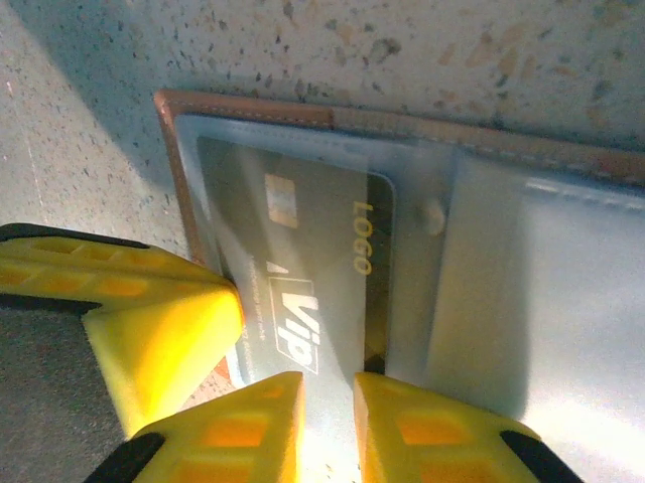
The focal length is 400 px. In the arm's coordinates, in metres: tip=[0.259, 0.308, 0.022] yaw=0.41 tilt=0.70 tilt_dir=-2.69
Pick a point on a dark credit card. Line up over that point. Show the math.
Dark credit card: pixel (302, 262)
Spot straight below the gripper: (345, 377)
Offset right in the image ~ -0.011 m
Offset up in the image ~ 0.029 m
Image right, in the arm's axes = (cos(yaw), sin(yaw)) = (cos(0.41), sin(0.41)) = (0.917, 0.399)
Image up, in the arm's axes = (-sin(yaw), cos(yaw)) = (-0.399, 0.917)
Move = offset right * image right + offset up * image up = -0.011 * (0.917, 0.399) + 0.029 * (-0.399, 0.917) = (-0.022, 0.022) m
Goal = tip + move = (0.259, 0.308) + (-0.022, 0.022) = (0.237, 0.330) m
Distance to move = sqrt((-0.022)**2 + 0.022**2) = 0.031 m
Lined up before the move (within 0.02 m)? 0.031 >= 0.02, so no
